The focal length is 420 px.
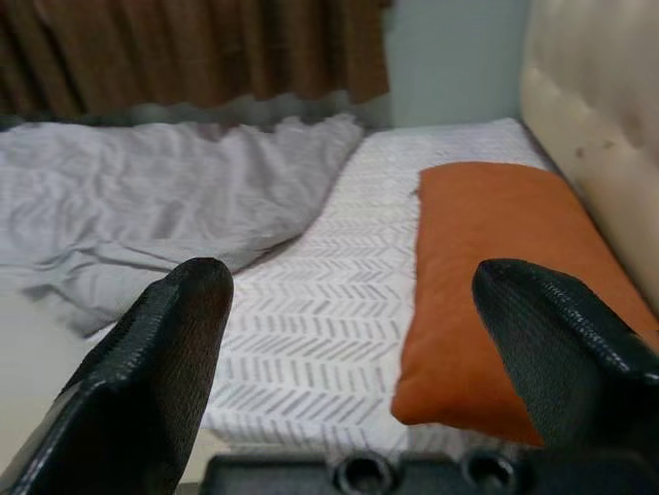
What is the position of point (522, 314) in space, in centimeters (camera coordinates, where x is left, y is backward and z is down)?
(-3.8, -8.1, 1.4)

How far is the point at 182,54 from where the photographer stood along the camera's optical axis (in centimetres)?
111.2

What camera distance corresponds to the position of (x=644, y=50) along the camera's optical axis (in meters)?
0.489

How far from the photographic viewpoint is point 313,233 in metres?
0.759

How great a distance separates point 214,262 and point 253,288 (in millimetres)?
545

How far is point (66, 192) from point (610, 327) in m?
1.157

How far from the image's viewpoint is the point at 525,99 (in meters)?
0.965

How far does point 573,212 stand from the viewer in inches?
20.85

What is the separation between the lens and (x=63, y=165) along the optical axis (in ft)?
3.718

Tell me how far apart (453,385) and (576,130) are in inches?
21.75

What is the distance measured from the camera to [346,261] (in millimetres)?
661

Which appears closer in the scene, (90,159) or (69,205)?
(69,205)

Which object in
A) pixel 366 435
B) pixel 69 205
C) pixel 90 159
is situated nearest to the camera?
pixel 366 435

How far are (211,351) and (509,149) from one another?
1000 millimetres

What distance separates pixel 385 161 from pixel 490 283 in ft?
3.037

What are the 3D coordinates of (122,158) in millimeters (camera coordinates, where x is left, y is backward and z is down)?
(572, -1142, -239)

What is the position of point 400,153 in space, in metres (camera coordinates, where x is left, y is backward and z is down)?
(-0.175, -1.024, -0.226)

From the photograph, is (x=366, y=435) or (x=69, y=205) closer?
(x=366, y=435)

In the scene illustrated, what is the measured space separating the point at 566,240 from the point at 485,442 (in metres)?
0.234

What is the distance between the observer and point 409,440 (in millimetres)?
411

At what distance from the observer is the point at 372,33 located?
102.0cm

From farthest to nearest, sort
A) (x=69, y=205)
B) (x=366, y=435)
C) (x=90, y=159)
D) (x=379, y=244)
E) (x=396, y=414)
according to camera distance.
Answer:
(x=90, y=159), (x=69, y=205), (x=379, y=244), (x=366, y=435), (x=396, y=414)

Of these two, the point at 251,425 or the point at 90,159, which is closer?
the point at 251,425
